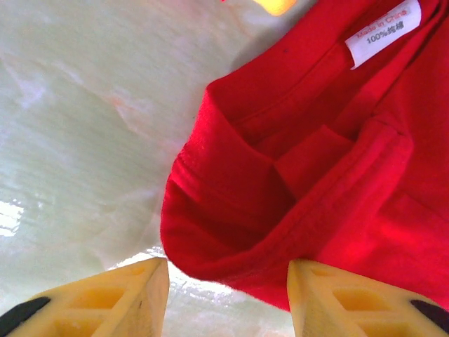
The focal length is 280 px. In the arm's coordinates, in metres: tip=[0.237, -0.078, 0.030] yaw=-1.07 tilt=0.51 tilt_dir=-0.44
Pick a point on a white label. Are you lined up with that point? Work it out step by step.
White label: pixel (403, 19)
Going straight down, the gripper lands at: (227, 254)
Offset right in the image ≈ 0.062 m
Offset up in the image ≈ 0.080 m
Image right, in the arm's axes = (cos(yaw), sin(yaw)) = (cos(-1.07), sin(-1.07)) = (0.480, -0.877)
Image up, in the arm's axes = (-sin(yaw), cos(yaw)) = (0.877, 0.480)
Move = offset right × image right + offset up × image up = 0.062 × (0.480, -0.877) + 0.080 × (0.877, 0.480) = (0.100, -0.016) m
New position = tip + move = (0.237, -0.078) + (0.100, -0.016) = (0.337, -0.094) m
Distance to move = √(0.100² + (-0.016)²) = 0.101 m
Lined up (within 0.02 m)? 0.101 ≥ 0.02, so no
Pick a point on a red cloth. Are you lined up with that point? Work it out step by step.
Red cloth: pixel (313, 158)
Going straight down, the gripper lands at: (227, 254)
Offset right in the image ≈ 0.029 m
Offset up in the image ≈ 0.033 m
Image right, in the arm's axes = (cos(yaw), sin(yaw)) = (cos(-1.07), sin(-1.07)) = (0.480, -0.877)
Image up, in the arm's axes = (-sin(yaw), cos(yaw)) = (0.877, 0.480)
Move = offset right × image right + offset up × image up = 0.029 × (0.480, -0.877) + 0.033 × (0.877, 0.480) = (0.043, -0.010) m
New position = tip + move = (0.237, -0.078) + (0.043, -0.010) = (0.280, -0.088) m
Distance to move = √(0.043² + (-0.010)²) = 0.044 m
Lined up (within 0.02 m)? 0.044 ≥ 0.02, so no
